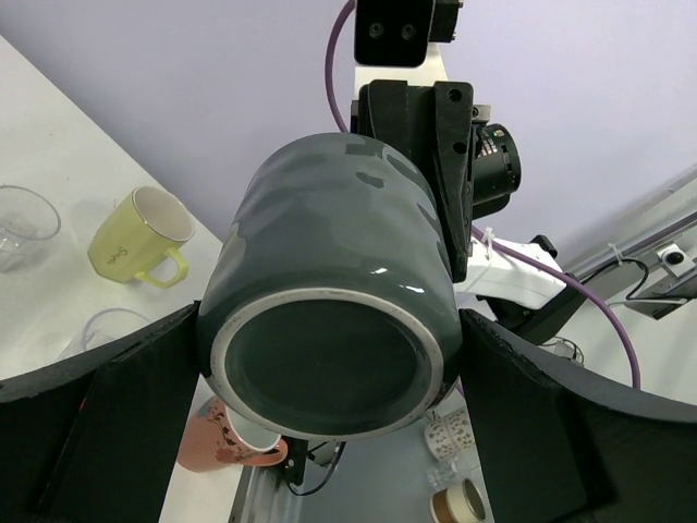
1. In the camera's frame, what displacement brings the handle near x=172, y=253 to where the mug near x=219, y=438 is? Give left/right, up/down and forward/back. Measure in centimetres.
8.0 centimeters to the right / 18.8 centimeters down / 8.1 centimeters back
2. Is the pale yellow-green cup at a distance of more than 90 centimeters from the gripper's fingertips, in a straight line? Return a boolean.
False
